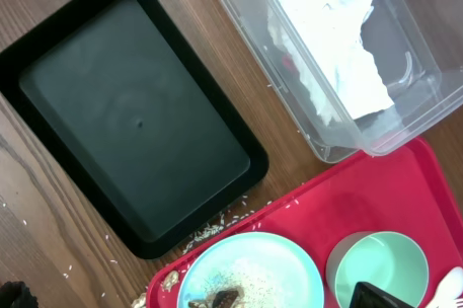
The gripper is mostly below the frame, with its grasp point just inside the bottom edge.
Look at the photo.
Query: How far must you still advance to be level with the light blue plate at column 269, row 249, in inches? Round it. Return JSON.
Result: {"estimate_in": 11}
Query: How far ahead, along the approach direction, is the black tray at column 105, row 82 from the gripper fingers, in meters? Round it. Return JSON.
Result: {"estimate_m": 0.33}
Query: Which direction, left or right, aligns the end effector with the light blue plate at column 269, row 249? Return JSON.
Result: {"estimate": "right"}
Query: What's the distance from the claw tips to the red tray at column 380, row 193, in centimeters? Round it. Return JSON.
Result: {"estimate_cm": 42}
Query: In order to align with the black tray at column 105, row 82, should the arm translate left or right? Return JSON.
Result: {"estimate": "left"}
